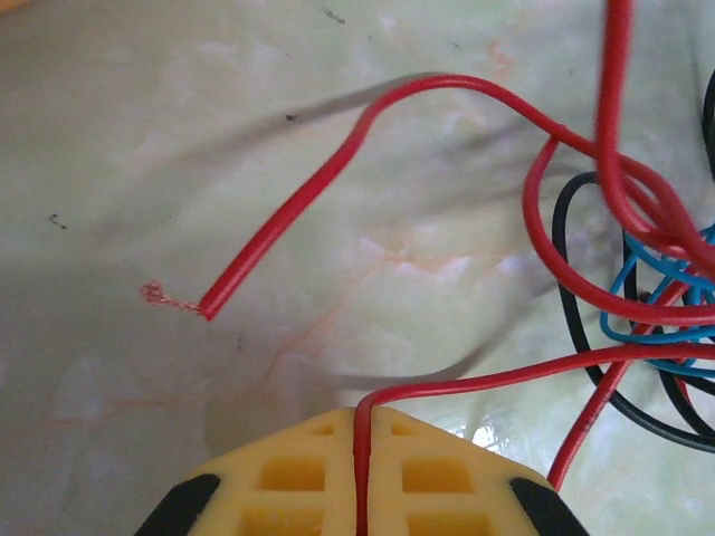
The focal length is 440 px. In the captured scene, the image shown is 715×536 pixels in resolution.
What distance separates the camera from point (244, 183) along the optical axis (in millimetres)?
97

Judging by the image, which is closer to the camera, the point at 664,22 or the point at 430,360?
the point at 430,360

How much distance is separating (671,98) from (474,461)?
0.149 meters

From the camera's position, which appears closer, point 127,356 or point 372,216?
point 127,356

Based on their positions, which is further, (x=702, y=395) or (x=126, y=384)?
(x=702, y=395)

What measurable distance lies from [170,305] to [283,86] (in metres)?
0.056

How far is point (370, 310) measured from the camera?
0.341 feet

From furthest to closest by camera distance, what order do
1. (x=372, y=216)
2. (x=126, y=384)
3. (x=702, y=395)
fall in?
1. (x=702, y=395)
2. (x=372, y=216)
3. (x=126, y=384)

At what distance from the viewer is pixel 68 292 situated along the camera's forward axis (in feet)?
0.274

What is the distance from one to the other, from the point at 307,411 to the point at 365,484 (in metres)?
0.033

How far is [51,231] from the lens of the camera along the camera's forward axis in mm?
84

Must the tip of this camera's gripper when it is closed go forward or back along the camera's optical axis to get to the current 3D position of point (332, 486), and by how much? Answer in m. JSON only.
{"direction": "back", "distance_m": 0.033}

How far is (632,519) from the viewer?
0.124 m

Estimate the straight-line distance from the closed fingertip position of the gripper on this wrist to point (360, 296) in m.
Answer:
0.024

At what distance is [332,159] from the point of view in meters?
0.105

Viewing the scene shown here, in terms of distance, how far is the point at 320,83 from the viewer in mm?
106

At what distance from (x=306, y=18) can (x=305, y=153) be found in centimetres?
3.4

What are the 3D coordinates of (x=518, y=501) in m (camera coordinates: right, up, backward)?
(0.022, -0.031, -0.058)

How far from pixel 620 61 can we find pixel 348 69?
0.307 feet

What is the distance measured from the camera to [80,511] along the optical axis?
81mm

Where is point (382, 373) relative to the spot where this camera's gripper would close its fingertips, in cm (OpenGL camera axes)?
(0.5, 0.5, -0.8)

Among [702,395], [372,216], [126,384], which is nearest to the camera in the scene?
[126,384]

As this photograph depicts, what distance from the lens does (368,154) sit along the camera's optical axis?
108 millimetres

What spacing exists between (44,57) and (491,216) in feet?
0.351

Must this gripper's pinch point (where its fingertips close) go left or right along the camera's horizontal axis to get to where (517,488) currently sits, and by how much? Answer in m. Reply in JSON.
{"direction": "right", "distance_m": 0.021}

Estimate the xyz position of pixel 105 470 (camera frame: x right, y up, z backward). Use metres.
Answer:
(-0.048, -0.039, -0.083)

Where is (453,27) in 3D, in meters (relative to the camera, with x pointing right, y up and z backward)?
(0.026, 0.067, -0.121)
